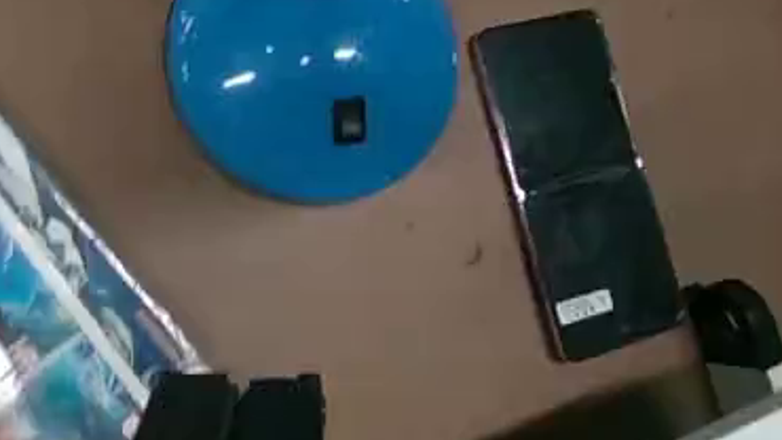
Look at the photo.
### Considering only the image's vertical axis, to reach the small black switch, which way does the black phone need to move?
up

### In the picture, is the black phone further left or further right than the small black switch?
right

